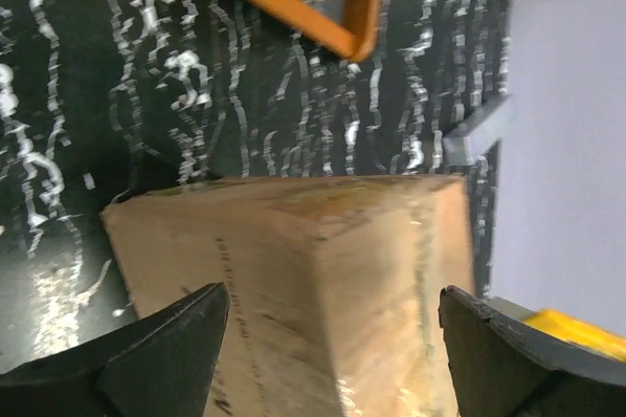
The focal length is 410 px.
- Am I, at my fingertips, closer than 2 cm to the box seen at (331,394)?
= No.
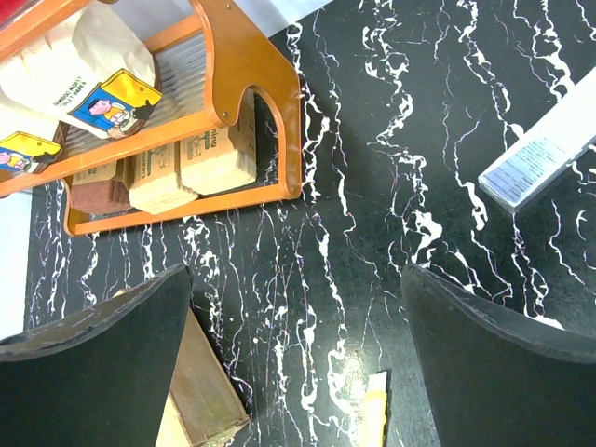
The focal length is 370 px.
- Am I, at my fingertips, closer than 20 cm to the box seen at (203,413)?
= No.
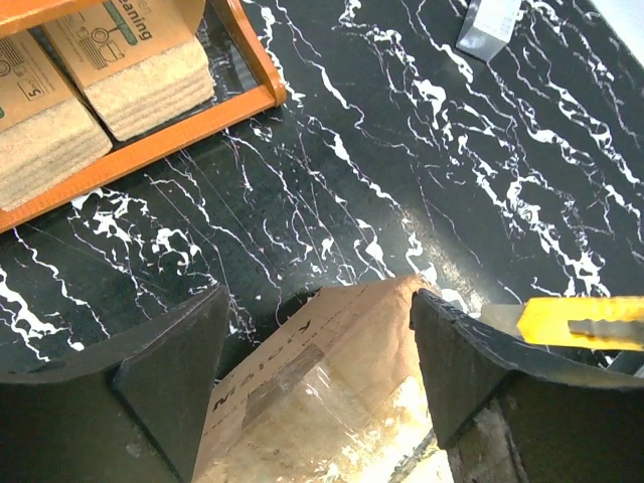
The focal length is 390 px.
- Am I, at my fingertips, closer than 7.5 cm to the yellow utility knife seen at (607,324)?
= No.
